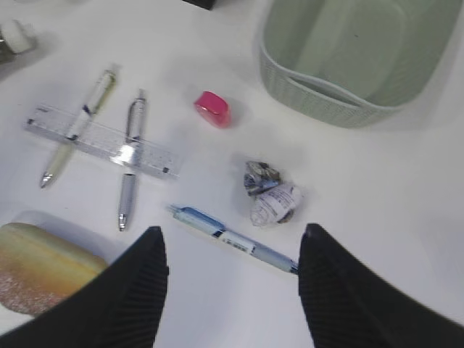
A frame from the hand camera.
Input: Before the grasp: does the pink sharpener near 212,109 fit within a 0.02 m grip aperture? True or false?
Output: false
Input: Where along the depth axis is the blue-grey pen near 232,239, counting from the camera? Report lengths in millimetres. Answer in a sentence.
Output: In this image, the depth of the blue-grey pen near 232,239 is roughly 339 mm.
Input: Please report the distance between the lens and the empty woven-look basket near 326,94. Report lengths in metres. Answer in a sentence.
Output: Along the camera's viewing axis, the empty woven-look basket near 326,94 is 0.306 m out.
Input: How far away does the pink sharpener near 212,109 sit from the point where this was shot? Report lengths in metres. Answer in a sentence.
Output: The pink sharpener near 212,109 appears at a camera distance of 0.347 m.
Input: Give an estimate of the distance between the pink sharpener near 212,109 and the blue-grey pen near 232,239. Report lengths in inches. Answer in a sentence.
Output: The distance from the pink sharpener near 212,109 to the blue-grey pen near 232,239 is 5.0 in.
